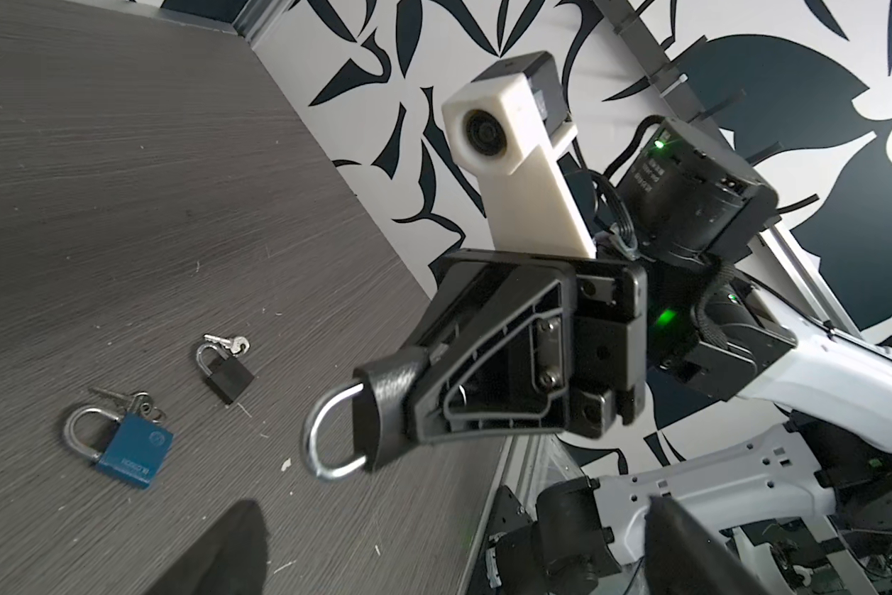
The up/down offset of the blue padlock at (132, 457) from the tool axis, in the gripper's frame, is 165 mm down.
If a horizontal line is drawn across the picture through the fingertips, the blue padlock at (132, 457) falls above it.
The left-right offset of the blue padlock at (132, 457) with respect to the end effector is 208 mm to the left.
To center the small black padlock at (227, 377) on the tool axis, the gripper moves 185 mm to the left and 179 mm down.
